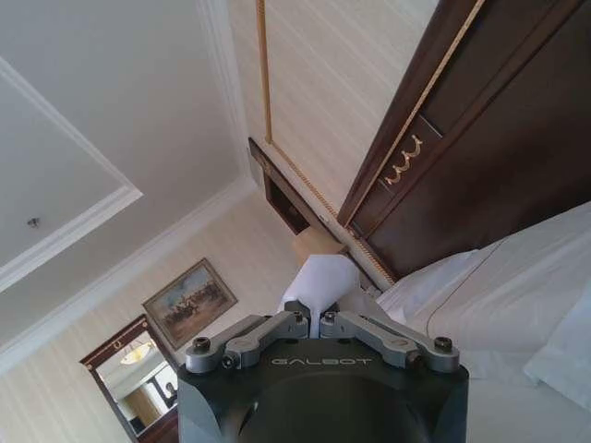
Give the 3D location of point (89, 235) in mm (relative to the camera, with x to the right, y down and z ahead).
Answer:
(-1701, 100, 3031)

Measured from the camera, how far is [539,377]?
50.7 centimetres

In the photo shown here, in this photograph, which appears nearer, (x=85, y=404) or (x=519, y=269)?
(x=519, y=269)

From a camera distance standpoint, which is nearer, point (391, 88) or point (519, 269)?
point (519, 269)

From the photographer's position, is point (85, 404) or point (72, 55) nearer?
point (72, 55)

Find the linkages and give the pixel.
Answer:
(353, 328)

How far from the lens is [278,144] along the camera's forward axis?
251.5cm

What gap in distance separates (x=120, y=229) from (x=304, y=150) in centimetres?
203.3

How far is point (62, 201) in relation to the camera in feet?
8.714

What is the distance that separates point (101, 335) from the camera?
363.7 centimetres

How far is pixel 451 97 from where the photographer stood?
928 millimetres

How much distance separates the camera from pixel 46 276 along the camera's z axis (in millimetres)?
3080

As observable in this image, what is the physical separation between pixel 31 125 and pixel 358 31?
188.2 cm

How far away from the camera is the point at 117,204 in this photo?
3019 mm

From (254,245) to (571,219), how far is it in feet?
11.121

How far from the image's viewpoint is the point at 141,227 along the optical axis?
351.0 cm

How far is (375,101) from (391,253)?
92.8 centimetres

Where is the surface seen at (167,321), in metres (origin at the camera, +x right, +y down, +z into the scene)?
(-1.259, 1.000, 3.682)
